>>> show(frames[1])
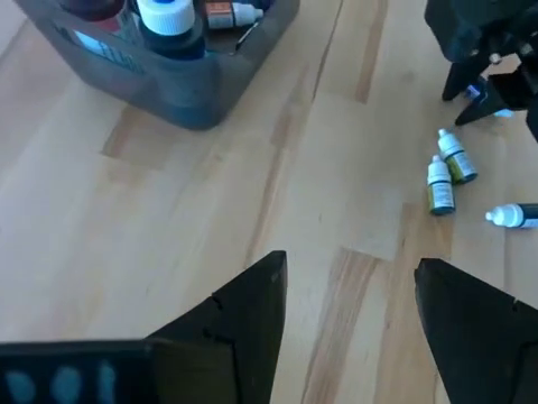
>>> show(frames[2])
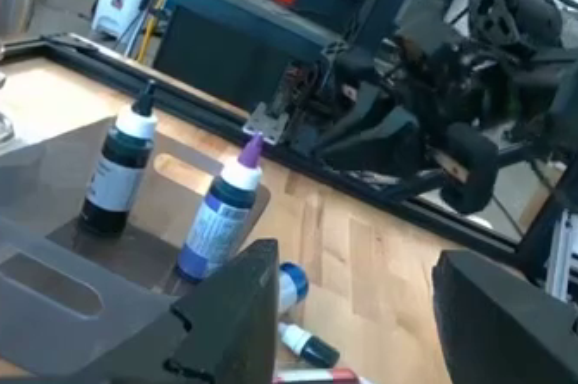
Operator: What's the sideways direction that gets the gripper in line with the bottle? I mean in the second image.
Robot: Left
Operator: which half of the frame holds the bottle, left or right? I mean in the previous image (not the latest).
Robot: Right
